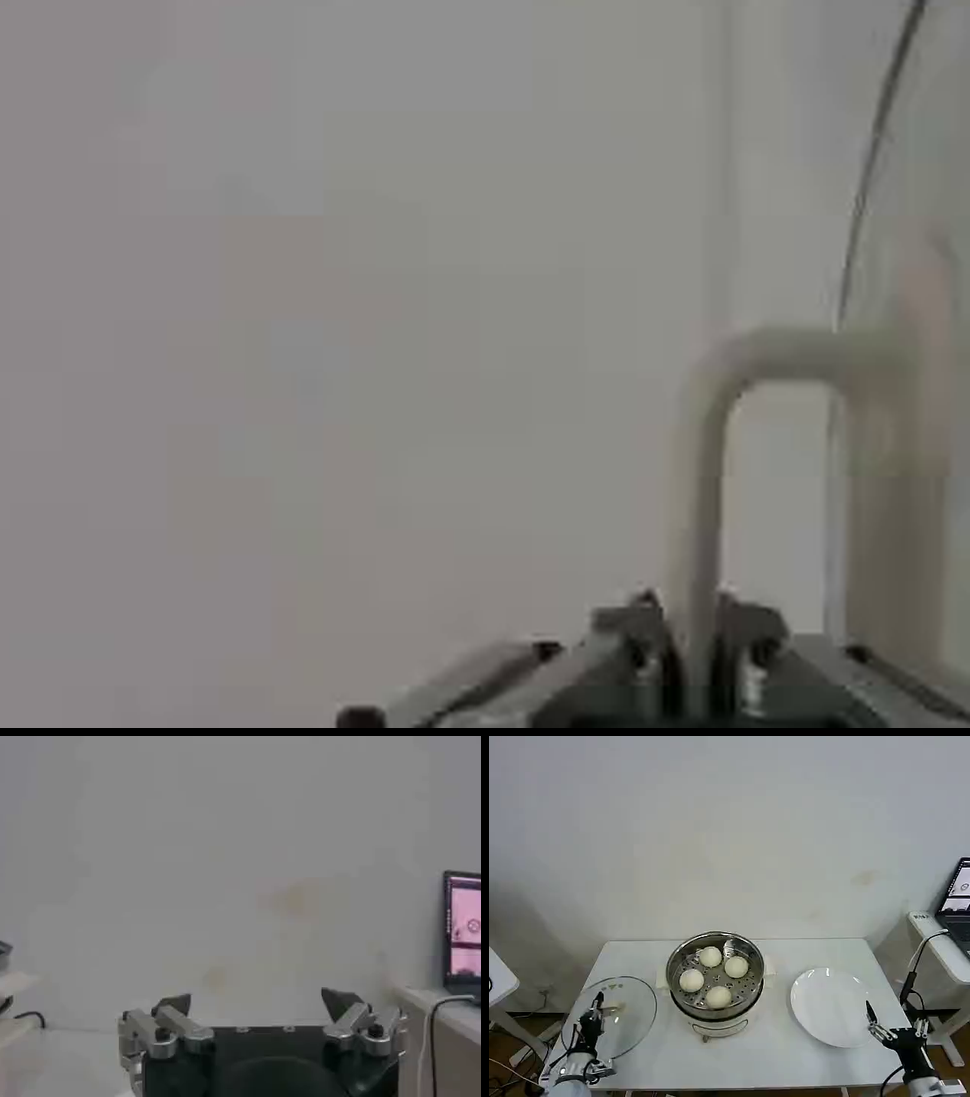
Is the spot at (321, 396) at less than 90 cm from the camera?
Yes.
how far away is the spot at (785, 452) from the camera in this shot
About 55.2 cm.
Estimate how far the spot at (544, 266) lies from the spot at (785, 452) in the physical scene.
About 16.5 cm.
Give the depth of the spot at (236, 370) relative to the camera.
About 60.9 cm.
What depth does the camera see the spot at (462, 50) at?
About 57.0 cm.
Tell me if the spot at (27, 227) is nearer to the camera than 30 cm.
No.
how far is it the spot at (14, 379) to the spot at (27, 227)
About 8.3 cm.
